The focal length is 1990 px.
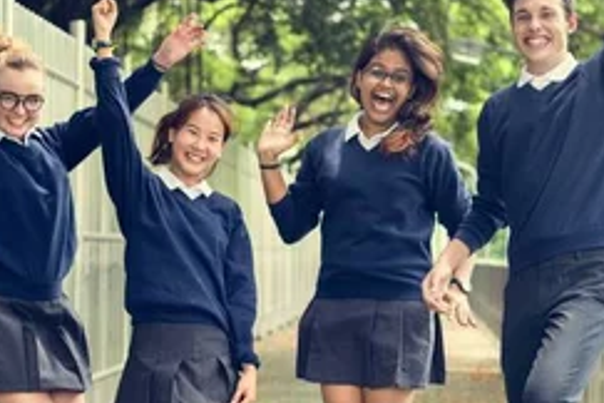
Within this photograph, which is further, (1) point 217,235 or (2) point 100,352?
(2) point 100,352

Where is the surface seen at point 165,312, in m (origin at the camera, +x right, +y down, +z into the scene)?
(-0.43, 0.35, 6.24)

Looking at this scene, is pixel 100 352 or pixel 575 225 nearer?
pixel 575 225

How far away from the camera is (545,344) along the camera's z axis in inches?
238

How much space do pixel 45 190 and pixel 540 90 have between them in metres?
1.64

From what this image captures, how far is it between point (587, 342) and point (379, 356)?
2.34ft

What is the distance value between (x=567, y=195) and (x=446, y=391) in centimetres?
1570

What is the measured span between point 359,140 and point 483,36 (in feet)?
76.0

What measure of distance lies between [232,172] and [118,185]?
23824mm

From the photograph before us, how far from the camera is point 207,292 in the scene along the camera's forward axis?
6264mm

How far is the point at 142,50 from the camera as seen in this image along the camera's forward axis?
96.3ft

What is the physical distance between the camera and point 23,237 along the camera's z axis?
653 centimetres

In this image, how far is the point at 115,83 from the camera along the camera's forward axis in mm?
6336

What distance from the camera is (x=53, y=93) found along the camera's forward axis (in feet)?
44.2

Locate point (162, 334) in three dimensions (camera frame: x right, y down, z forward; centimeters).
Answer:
(-44, 42, 623)

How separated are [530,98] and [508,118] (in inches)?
3.7

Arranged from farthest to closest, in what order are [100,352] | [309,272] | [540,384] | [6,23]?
[309,272] > [100,352] > [6,23] > [540,384]

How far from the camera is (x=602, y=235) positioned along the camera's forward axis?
20.2ft

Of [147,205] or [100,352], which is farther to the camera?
[100,352]

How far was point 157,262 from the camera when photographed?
6247 millimetres

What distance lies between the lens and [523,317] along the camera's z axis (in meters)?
6.26

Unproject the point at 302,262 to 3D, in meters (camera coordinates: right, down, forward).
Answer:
(0.00, 1.65, 53.80)

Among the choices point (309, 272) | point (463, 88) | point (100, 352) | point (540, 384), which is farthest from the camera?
point (309, 272)
